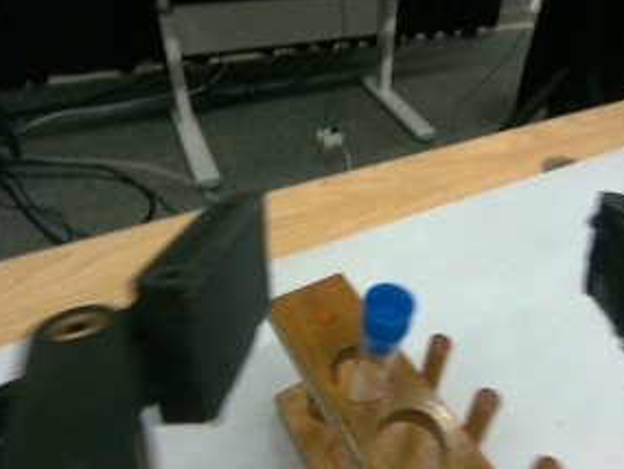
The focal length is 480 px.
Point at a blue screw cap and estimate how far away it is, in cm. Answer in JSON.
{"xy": [390, 301], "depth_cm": 14.8}
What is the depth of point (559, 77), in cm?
147.5
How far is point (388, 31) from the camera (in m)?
1.69
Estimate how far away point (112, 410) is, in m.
0.05
